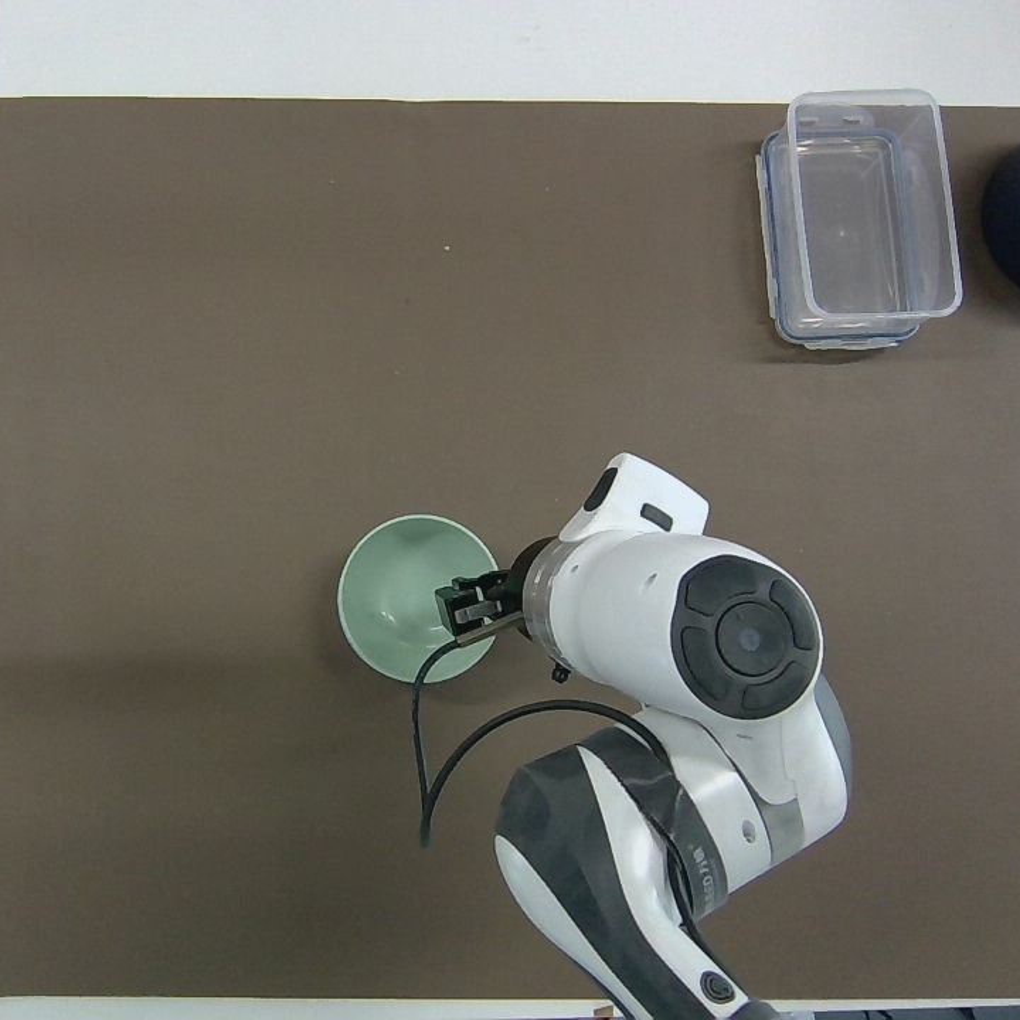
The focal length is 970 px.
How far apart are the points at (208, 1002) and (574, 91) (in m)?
0.870
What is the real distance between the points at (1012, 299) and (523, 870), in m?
0.744
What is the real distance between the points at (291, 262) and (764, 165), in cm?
44.0
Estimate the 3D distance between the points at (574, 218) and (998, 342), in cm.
39.9
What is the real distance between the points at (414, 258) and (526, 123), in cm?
16.2
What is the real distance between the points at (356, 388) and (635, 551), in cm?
45.2
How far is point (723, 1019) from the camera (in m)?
0.393
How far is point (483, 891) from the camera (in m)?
0.819
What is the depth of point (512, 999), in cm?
81.3
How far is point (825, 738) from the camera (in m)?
0.459
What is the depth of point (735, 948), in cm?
81.4
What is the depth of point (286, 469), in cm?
86.5
